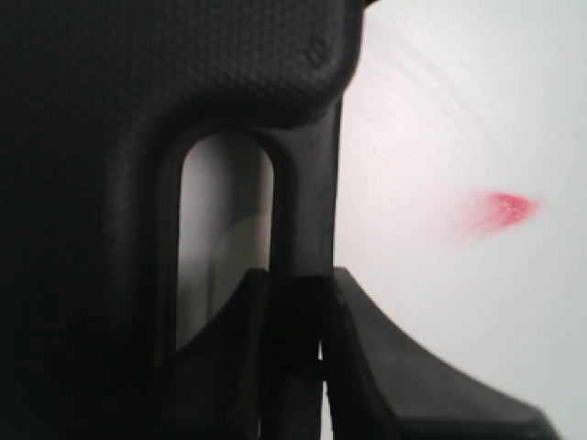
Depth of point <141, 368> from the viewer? 9.7 centimeters.
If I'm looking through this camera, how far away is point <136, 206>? 9.1 centimeters.
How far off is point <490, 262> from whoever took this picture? 16.3 centimeters.
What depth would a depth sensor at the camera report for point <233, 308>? 9.3 centimeters.
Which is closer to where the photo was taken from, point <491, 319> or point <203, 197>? Point <203, 197>.
